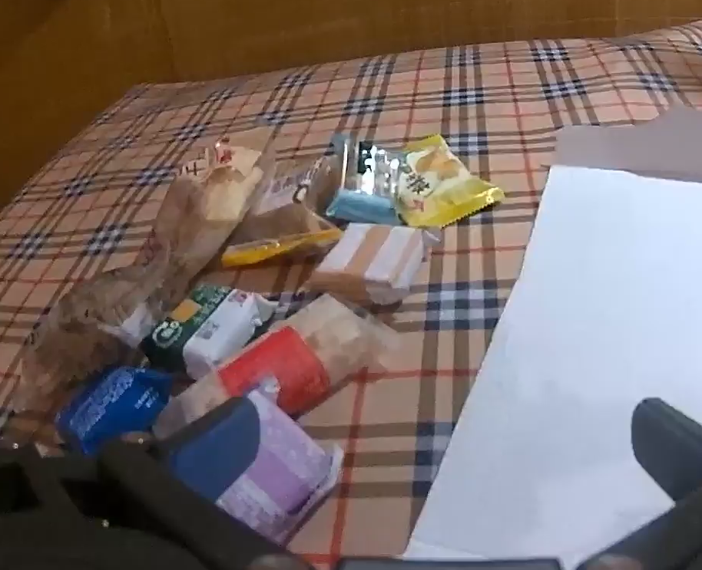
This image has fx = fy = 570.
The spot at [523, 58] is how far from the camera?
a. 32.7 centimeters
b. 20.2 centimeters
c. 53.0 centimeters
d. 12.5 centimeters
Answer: c. 53.0 centimeters
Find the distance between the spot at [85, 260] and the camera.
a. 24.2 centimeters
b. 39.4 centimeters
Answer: b. 39.4 centimeters
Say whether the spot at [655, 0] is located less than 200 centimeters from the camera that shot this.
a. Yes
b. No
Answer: a. Yes
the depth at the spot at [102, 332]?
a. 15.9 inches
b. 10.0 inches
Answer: b. 10.0 inches
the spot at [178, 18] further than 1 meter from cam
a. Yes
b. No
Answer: b. No
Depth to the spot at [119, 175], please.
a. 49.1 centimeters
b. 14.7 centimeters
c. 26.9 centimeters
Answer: a. 49.1 centimeters
